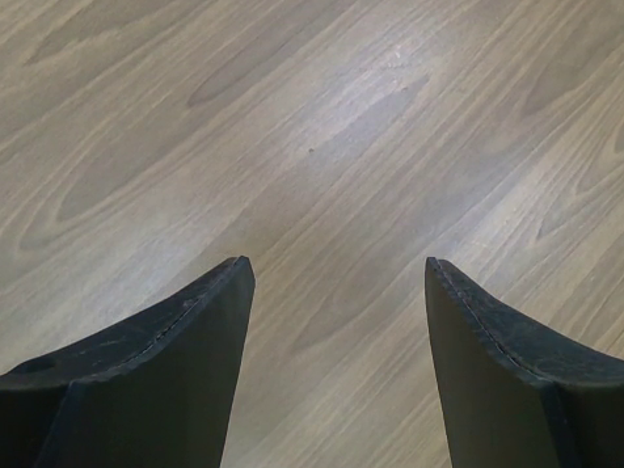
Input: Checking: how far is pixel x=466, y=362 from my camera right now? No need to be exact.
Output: It's 0.09 meters away.
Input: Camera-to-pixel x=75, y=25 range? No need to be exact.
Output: Somewhere near 0.30 meters.
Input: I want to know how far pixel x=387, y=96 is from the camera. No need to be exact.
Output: 0.32 meters.
